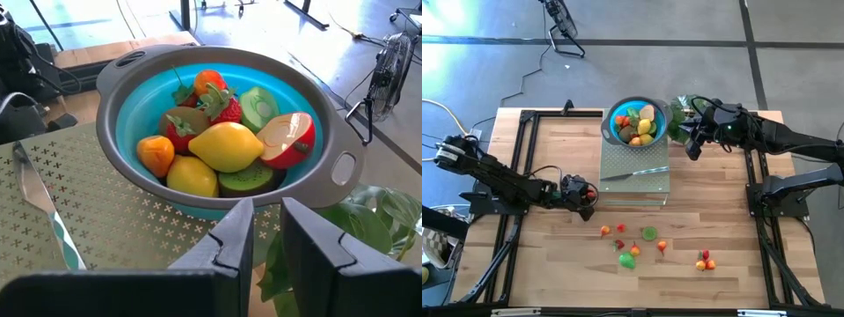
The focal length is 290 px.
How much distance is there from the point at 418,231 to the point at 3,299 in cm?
23.4

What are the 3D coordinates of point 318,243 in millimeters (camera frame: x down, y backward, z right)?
(20, -66, 26)

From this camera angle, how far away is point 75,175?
0.29 metres

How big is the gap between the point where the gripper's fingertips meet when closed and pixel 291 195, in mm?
80

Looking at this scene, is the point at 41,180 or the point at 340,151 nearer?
the point at 340,151

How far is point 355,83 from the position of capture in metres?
2.21

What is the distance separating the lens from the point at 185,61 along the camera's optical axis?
0.30 meters

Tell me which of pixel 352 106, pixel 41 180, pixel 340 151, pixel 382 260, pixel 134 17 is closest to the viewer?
pixel 382 260

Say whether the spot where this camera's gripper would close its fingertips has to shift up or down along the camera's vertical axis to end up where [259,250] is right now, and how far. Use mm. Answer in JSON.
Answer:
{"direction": "down", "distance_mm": 61}

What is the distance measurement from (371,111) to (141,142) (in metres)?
1.79

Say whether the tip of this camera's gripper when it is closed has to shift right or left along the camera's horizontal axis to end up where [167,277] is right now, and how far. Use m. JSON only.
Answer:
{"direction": "left", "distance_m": 0.028}

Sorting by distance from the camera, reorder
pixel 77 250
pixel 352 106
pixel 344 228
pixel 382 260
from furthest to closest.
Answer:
1. pixel 352 106
2. pixel 77 250
3. pixel 344 228
4. pixel 382 260

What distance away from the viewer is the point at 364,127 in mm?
1813

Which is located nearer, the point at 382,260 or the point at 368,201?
the point at 382,260

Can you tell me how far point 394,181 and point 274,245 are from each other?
65.12 inches

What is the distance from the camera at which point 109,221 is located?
25.9 cm

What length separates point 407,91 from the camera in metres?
2.15

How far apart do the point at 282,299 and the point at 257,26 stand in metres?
3.05

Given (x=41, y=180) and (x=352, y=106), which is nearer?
(x=41, y=180)

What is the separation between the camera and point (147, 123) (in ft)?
0.93

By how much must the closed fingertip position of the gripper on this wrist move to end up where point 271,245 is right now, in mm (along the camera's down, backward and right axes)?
(54, -129, 28)

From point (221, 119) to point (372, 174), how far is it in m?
1.63

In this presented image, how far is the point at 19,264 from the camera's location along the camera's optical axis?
0.23 metres

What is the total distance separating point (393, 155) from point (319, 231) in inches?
77.10

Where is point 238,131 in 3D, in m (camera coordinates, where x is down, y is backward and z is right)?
(-0.022, -0.234, 0.024)

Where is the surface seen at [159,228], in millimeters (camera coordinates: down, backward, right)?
(61, -255, -44)

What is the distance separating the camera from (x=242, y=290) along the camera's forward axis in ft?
0.22
